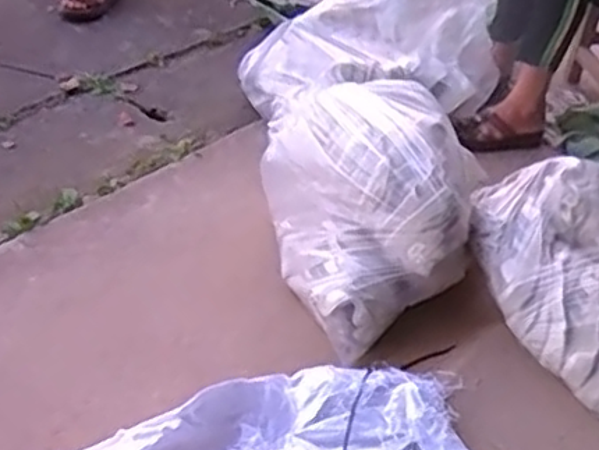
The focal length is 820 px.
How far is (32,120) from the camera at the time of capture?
1978 millimetres

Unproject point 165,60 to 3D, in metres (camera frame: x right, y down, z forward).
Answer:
(-0.377, -0.456, 2.309)

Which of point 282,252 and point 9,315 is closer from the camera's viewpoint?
point 9,315

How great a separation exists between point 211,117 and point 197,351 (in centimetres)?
92.7

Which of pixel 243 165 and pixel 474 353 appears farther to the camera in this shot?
pixel 243 165

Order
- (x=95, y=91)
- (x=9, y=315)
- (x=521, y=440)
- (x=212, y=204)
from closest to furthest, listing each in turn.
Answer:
1. (x=521, y=440)
2. (x=9, y=315)
3. (x=212, y=204)
4. (x=95, y=91)

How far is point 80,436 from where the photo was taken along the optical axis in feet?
3.868

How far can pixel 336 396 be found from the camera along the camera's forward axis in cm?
119.7

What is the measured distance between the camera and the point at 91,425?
1.193 m

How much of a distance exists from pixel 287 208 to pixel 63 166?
0.594m

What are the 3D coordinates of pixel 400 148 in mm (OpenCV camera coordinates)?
(163, -123, 1343)

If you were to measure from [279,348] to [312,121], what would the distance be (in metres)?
0.403

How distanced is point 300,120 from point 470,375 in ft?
1.771

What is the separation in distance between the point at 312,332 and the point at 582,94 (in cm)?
125.2

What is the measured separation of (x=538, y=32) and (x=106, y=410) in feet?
4.236

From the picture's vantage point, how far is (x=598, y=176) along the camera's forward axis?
4.503ft

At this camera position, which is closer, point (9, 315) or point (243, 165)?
point (9, 315)

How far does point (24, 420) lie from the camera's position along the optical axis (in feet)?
3.832

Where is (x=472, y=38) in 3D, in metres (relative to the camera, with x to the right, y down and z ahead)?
(0.430, -0.461, 2.091)

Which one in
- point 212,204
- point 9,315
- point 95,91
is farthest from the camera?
point 95,91

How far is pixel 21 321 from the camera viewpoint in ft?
4.337

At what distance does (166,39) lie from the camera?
92.37 inches

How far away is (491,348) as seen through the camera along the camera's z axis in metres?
1.331
